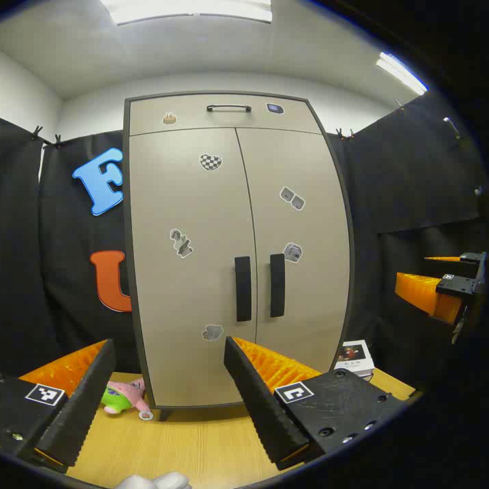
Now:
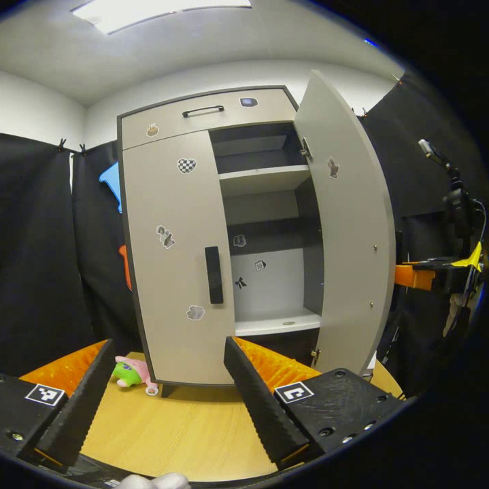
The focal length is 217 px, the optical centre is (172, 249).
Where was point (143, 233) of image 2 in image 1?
[152, 237]
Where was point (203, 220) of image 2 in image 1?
[227, 227]
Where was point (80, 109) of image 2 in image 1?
[58, 101]
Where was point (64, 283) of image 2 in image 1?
[25, 293]
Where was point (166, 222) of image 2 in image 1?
[183, 226]
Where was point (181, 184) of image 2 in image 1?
[204, 183]
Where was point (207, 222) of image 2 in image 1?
[232, 230]
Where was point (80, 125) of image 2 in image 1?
[55, 117]
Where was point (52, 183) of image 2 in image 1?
[20, 174]
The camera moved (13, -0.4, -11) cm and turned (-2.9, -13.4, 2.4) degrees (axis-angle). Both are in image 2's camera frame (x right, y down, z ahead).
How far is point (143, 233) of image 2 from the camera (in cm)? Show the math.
Same point in image 1: (152, 237)
Lens distortion: small
Without the rotation = (152, 237) rotated by (2.9, 13.4, -2.4) degrees = (202, 226)
Parallax in x = 202 − 143 = 59 px
Pixels from centre = 202 − 172 = 30 px
Depth = (focal length × move right − pixels from centre × move ahead) ÷ parallax = (217 × 13 − 30 × (-11)) ÷ 59 = (2821 − (-330)) ÷ 59 = 3151 ÷ 59 = 53.4 cm
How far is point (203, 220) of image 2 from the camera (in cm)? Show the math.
Same point in image 1: (227, 227)
Lens distortion: small
Without the rotation = (227, 227) rotated by (2.9, 13.4, -2.4) degrees = (285, 210)
Parallax in x = 285 − 203 = 82 px
Pixels from centre = 285 − 172 = 113 px
Depth = (focal length × move right − pixels from centre × move ahead) ÷ parallax = (217 × 13 − 113 × (-11)) ÷ 82 = (2821 − (-1243)) ÷ 82 = 4064 ÷ 82 = 49.6 cm
